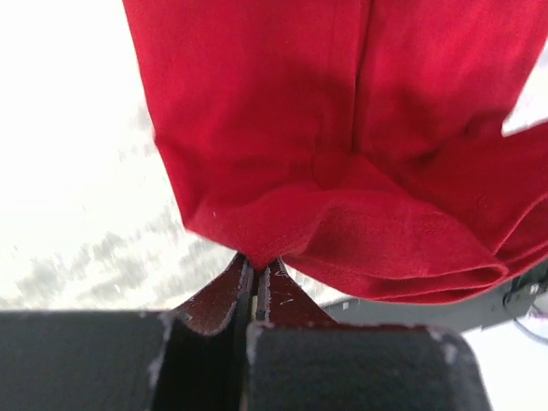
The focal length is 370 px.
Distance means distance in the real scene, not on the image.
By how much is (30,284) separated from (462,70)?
0.963ft

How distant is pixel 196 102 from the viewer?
0.184 metres

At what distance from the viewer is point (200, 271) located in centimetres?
26.1

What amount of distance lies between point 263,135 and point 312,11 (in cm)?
6.5

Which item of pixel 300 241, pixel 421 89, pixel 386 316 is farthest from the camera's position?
pixel 386 316

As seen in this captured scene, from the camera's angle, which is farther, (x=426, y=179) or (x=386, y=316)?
(x=386, y=316)

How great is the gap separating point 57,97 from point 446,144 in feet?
0.728

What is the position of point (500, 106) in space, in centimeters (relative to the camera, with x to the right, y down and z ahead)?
(14.8, -6.5, 23.5)

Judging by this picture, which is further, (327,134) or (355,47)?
(327,134)

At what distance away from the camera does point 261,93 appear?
0.191 meters

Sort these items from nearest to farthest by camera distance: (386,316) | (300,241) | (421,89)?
1. (300,241)
2. (421,89)
3. (386,316)

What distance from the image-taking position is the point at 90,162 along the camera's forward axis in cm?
19.6

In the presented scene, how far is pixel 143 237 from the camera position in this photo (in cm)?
23.2

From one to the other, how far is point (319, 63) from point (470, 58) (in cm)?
9.2

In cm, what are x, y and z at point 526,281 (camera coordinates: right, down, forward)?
(27.0, 8.2, 38.4)

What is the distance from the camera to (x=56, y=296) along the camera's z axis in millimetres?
238

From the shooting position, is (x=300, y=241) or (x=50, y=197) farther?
(x=50, y=197)

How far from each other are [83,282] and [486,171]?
0.262 meters

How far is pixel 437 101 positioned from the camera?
0.215 meters

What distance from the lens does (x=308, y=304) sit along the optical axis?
8.5 centimetres

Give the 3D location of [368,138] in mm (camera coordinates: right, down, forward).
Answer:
(56, -40, 217)

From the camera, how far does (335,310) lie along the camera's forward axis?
0.331 meters

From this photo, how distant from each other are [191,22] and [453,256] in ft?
0.514
